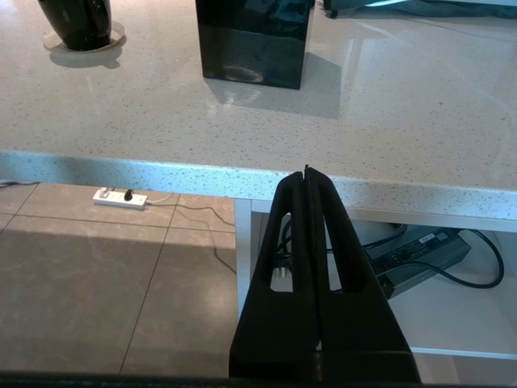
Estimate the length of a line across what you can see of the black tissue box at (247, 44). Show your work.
Actual size ≈ 12.2 cm
Edge pixels: (200, 44), (305, 44)
Size in pixels = 305 - 200 = 105 px
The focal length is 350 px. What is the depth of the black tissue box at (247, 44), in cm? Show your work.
Distance from the camera = focal length × actual size / size in pixels = 350 × 12.2 / 105 = 40.7 cm
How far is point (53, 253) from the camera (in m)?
1.128
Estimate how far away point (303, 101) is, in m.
0.396
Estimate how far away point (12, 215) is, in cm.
122.3
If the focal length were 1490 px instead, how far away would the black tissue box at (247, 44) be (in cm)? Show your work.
Distance from the camera = focal length × actual size / size in pixels = 1490 × 12.2 / 105 = 173.1 cm
